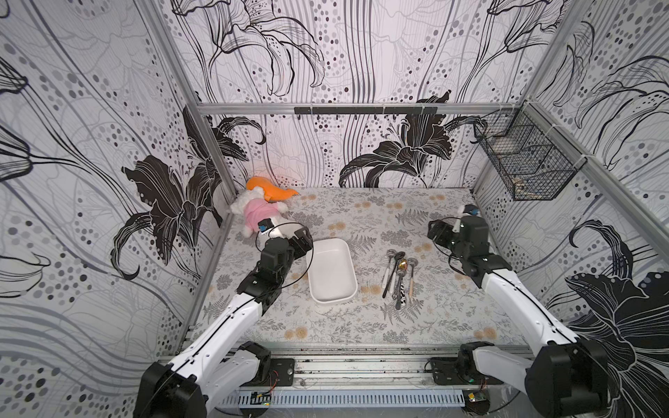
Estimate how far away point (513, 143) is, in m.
0.905
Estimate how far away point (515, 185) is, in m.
0.740
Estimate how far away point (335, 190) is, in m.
1.245
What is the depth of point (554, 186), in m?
0.777
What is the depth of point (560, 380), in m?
0.396
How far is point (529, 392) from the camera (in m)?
0.447
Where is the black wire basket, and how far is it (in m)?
(530, 155), 0.900 m
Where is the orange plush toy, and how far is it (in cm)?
(271, 192), 117.4 cm
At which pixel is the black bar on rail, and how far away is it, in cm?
(308, 110), 92.7 cm
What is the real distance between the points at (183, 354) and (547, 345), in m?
0.610
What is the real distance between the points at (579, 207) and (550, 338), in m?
0.516
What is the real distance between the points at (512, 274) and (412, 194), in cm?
70.3
